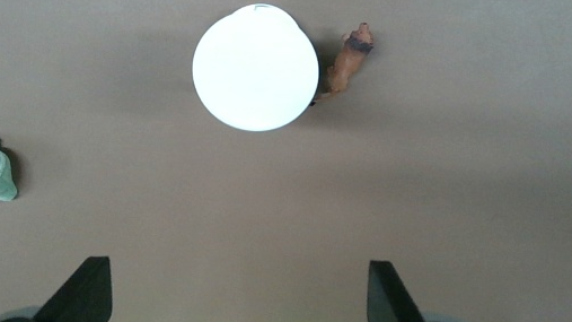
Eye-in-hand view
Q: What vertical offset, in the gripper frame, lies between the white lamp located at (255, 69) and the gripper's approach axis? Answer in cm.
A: up by 9
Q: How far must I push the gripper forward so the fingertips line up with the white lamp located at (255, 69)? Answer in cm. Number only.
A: 25
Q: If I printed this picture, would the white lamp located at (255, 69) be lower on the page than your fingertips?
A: no
